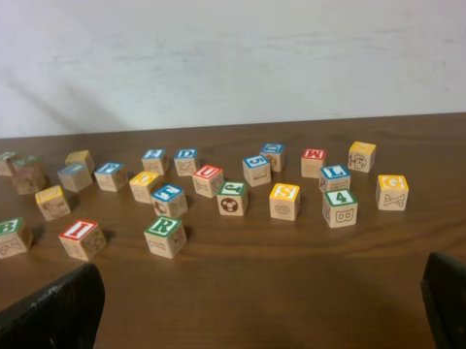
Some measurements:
If the cube seen at [391, 188] were pulled directly toward the block seen at [165, 234], would it move to the left or right in the image? -> left
If the image were mirrored left-to-right, which side would the block seen at [165, 234] be on relative to the cube seen at [391, 188], right or left? -> right
